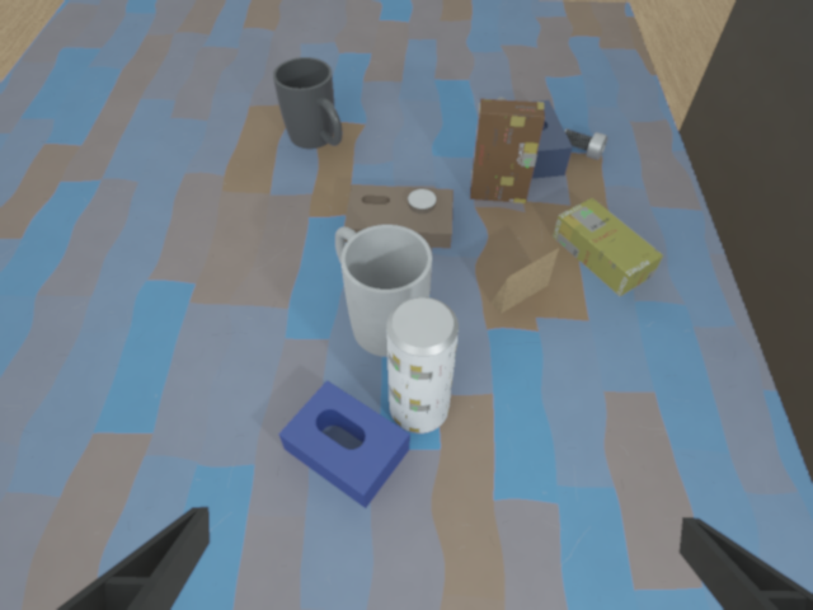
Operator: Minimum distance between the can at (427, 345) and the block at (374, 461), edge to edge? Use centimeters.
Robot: 1.1
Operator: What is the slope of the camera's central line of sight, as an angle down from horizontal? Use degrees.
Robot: 53
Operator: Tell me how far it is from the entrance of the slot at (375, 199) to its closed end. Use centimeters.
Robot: 0.7
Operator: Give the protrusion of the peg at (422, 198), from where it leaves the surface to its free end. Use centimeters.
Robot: 0.9
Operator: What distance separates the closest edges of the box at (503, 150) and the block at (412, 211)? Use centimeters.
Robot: 2.2
